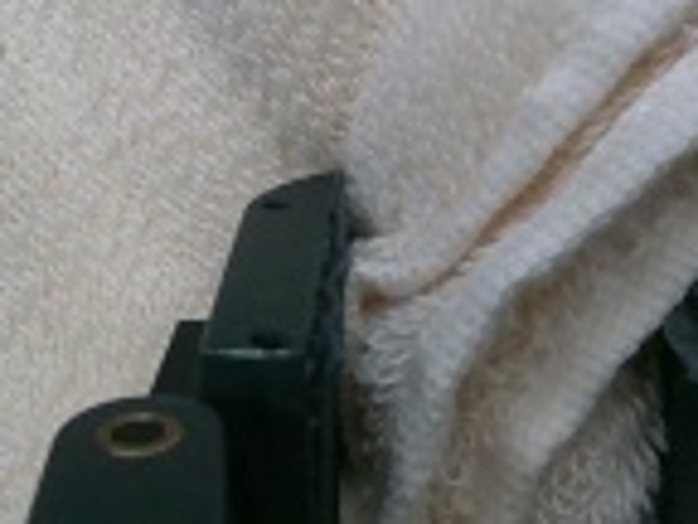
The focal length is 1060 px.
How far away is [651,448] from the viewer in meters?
0.085

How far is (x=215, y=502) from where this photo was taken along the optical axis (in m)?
0.064

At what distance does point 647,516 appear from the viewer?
0.280ft

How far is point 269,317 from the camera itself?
3.02 inches

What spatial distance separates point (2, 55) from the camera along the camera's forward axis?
0.102 metres
